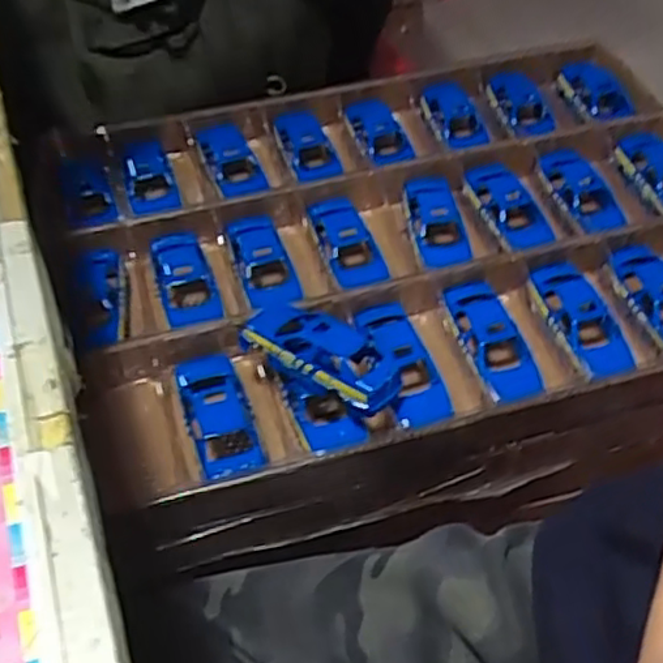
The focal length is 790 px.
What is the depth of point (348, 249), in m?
0.710
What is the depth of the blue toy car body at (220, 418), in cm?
60.8
